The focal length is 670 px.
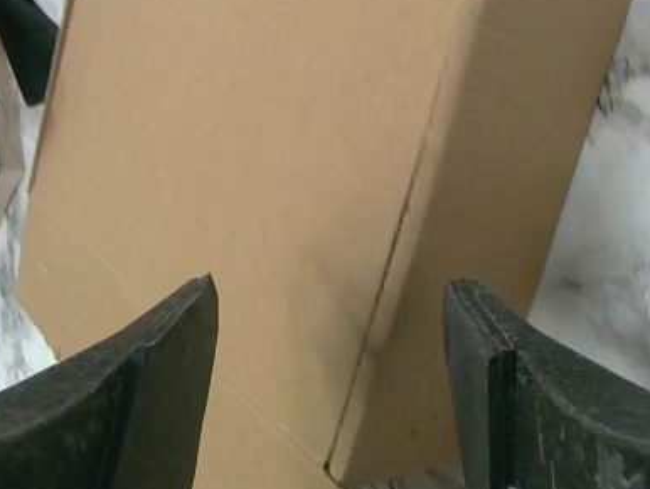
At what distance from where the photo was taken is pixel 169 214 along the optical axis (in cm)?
23.5

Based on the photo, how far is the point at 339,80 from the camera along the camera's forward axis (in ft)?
0.567

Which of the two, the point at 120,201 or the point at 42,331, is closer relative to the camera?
the point at 120,201

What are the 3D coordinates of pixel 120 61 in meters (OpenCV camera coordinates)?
(-0.085, -0.076, 0.275)

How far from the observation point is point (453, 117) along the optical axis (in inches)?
5.83

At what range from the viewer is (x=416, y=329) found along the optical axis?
164 millimetres

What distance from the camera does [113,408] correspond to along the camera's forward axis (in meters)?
0.087

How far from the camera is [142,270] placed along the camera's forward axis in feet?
0.813

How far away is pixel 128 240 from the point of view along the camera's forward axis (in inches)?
10.15

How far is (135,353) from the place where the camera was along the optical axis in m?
0.100

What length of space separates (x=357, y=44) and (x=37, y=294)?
0.228 meters

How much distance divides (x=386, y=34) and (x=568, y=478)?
0.121 meters

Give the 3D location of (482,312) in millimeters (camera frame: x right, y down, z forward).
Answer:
(28, 12, 118)

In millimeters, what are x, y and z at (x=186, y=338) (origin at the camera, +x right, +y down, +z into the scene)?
(-25, 16, 120)

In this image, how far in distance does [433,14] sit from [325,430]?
105 millimetres

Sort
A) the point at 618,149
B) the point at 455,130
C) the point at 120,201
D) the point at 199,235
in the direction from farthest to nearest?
the point at 120,201 → the point at 199,235 → the point at 618,149 → the point at 455,130

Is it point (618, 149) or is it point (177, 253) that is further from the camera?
point (177, 253)

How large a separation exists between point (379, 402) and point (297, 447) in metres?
0.029

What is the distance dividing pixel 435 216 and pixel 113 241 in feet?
0.517

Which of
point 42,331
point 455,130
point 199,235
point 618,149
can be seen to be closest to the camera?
point 455,130

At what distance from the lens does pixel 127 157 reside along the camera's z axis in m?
0.264

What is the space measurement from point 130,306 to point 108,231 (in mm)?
37

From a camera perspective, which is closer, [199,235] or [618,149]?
[618,149]
